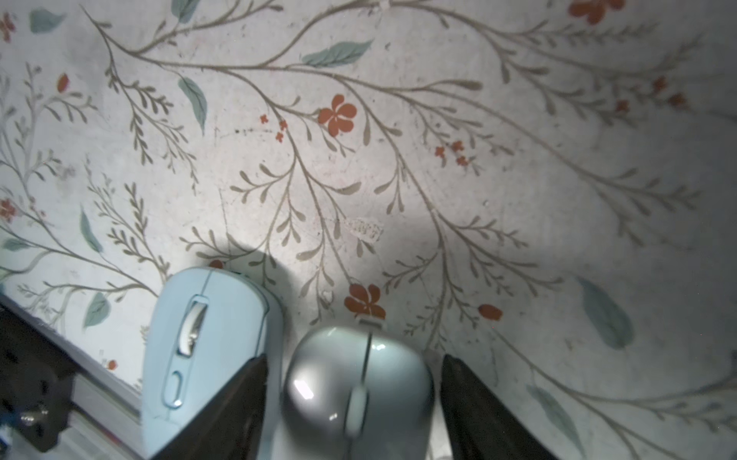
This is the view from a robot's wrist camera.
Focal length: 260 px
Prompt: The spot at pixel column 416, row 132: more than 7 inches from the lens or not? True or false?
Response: false

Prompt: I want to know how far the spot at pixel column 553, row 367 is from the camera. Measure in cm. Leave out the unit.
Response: 9.4

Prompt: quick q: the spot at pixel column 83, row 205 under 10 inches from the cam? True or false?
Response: true

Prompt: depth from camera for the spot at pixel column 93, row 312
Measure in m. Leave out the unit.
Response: 0.157

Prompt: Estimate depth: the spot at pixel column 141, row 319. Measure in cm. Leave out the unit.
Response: 14.6

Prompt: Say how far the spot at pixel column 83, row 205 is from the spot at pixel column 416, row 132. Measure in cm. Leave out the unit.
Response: 18.8

